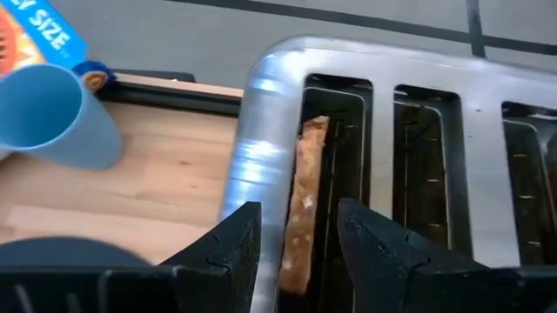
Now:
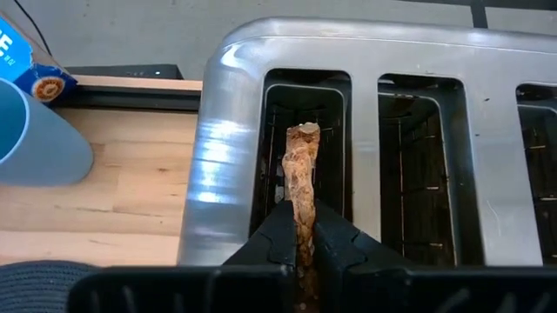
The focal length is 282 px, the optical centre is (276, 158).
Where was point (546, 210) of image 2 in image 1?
[526, 208]
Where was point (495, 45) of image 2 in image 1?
[487, 70]
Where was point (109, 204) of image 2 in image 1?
[134, 191]
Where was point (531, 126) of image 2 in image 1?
[514, 138]
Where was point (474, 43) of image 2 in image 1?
[471, 67]
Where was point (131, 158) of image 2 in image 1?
[157, 151]
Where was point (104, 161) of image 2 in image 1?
[133, 151]
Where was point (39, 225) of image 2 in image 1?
[68, 205]
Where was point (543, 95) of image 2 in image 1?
[523, 112]
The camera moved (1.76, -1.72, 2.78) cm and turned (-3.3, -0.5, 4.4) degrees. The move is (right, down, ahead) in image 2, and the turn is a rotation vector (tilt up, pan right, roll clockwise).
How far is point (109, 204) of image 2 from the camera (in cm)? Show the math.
Match in image 1: (134, 191)
Lens distortion: small
Corrected for the turn = (134, 191) rotated by (3.3, 0.5, -4.4) degrees = (140, 185)
Parallax in x = 140 − 109 = 31 px
Pixels from centre = 140 − 276 = -136 px
Depth = (focal length × move right − pixels from centre × move ahead) ÷ parallax = (282 × 1.76 − (-136) × 2.78) ÷ 31 = (496.32 − (-378.08)) ÷ 31 = 874.4 ÷ 31 = 28.2 cm
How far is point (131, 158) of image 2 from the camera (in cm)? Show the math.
Match in image 1: (157, 151)
Lens distortion: small
Corrected for the turn = (157, 151) rotated by (3.3, 0.5, -4.4) degrees = (159, 144)
Parallax in x = 159 − 131 = 28 px
Pixels from centre = 159 − 276 = -117 px
Depth = (focal length × move right − pixels from centre × move ahead) ÷ parallax = (282 × 1.76 − (-117) × 2.78) ÷ 28 = (496.32 − (-325.26)) ÷ 28 = 821.58 ÷ 28 = 29.3 cm
